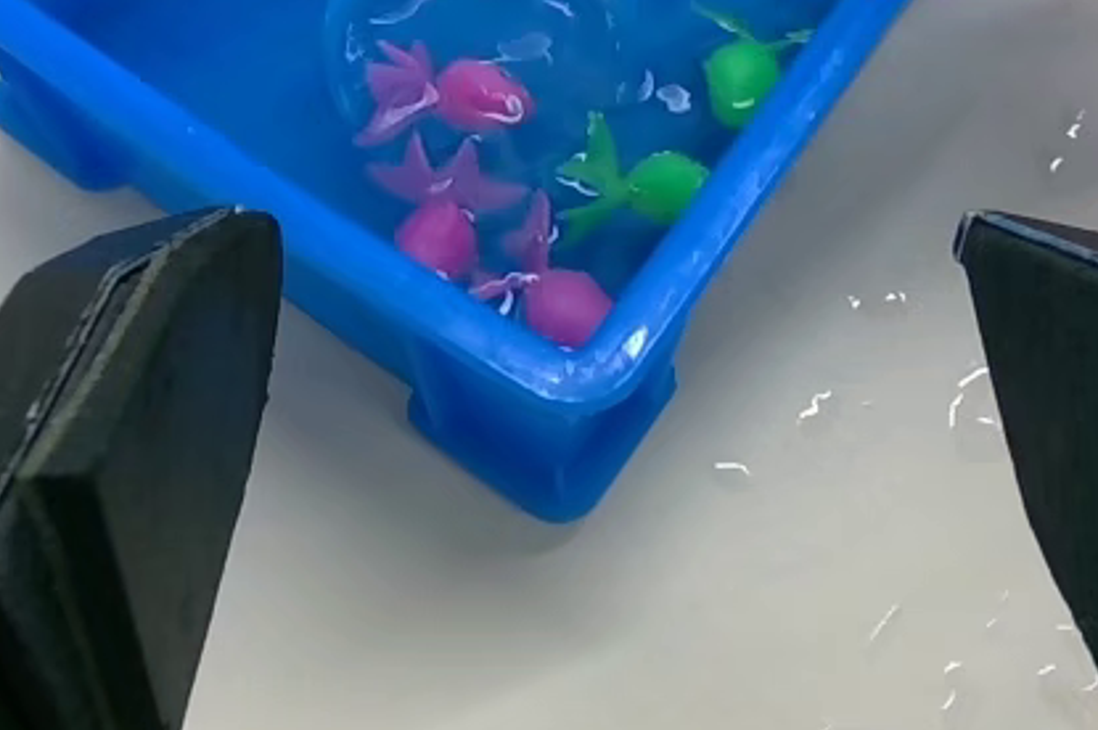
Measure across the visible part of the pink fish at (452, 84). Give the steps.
Physical size ≈ 3.4 cm
Endpoints: (371, 94), (513, 78)
Apparent size = √((513 - 371)² + (94 - 78)²) = 143 px
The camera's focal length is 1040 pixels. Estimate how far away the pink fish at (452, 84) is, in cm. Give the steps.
Depth = focal length · physical size / apparent size = 1040 · 3.4 / 143 = 24.7 cm
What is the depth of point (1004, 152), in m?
0.280
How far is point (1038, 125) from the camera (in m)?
0.286
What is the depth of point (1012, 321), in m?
0.091
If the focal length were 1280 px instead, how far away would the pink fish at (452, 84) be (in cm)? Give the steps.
Depth = focal length · physical size / apparent size = 1280 · 3.4 / 143 = 30.4 cm
